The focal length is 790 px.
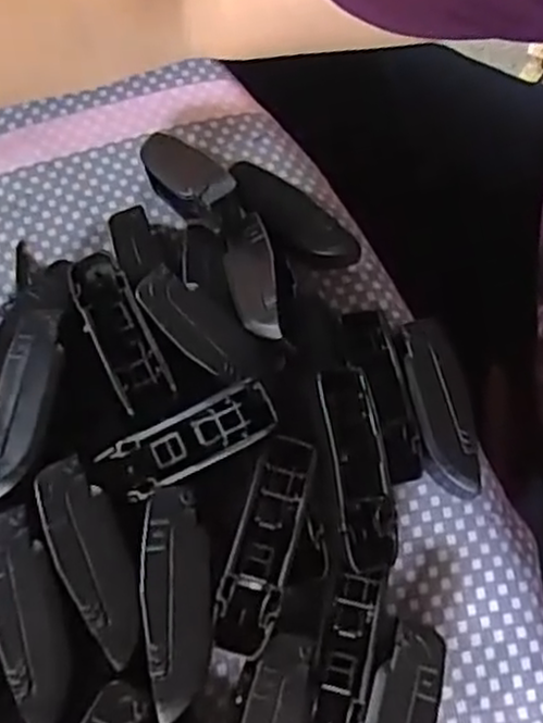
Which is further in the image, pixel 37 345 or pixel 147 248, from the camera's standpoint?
pixel 147 248

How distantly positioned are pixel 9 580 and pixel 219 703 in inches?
2.74

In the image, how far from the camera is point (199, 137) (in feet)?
0.98

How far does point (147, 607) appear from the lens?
21.9 centimetres

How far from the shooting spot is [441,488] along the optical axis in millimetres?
255

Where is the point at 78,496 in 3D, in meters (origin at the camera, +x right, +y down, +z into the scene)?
(-0.053, 0.035, 0.233)

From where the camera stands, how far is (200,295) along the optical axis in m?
0.25

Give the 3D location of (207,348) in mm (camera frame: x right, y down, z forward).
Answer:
(-19, -5, 241)

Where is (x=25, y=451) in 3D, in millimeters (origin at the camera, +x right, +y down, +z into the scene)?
(-69, 23, 234)

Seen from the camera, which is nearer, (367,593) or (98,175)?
(367,593)

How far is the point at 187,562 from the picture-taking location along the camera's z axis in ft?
0.73

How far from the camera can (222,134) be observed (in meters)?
0.30

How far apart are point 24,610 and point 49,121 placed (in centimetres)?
17.8

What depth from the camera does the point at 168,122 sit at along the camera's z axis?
300mm

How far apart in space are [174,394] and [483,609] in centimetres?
11.1

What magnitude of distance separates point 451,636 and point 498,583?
2.1 cm

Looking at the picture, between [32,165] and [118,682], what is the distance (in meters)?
0.18

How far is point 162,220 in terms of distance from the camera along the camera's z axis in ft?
0.95

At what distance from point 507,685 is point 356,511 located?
6.5cm

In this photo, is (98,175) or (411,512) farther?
(98,175)

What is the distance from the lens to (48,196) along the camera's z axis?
11.56 inches
